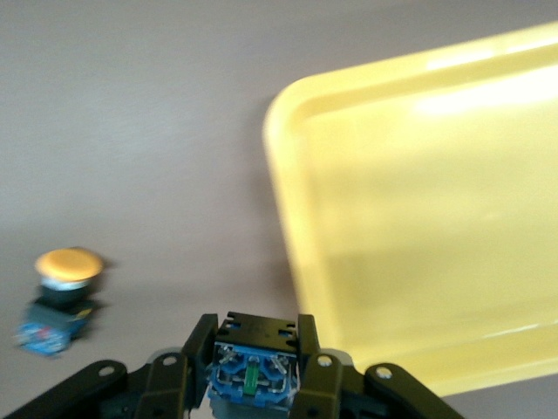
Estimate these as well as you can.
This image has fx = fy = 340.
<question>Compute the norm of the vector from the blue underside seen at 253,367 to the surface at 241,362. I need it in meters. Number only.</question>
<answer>0.005</answer>
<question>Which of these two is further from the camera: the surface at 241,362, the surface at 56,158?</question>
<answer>surface at 56,158</answer>
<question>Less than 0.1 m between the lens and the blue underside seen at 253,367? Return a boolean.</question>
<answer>false</answer>
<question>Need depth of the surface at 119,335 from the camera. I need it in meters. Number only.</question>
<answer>0.290</answer>
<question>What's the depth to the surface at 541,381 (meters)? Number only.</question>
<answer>0.307</answer>
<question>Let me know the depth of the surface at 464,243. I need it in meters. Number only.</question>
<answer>0.281</answer>
